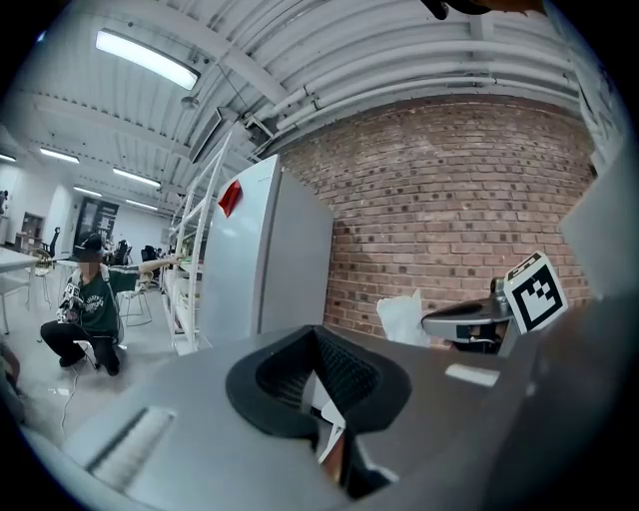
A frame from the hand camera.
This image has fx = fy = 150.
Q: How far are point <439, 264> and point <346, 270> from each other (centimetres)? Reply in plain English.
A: In the real scene, point <439, 264> and point <346, 270> are separated by 52.8 cm, point to point.
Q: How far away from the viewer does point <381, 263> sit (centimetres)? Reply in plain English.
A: The estimated depth of point <381, 263> from the camera is 82.4 cm.
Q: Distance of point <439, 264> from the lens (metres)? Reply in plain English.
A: The distance from the camera to point <439, 264> is 0.655 m.
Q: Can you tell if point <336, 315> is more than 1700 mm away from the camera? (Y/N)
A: N
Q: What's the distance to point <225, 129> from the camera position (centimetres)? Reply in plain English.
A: From where the picture was taken, point <225, 129> is about 132.7 cm away.
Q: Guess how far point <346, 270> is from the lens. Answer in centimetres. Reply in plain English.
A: The distance between the lens and point <346, 270> is 93.4 cm.
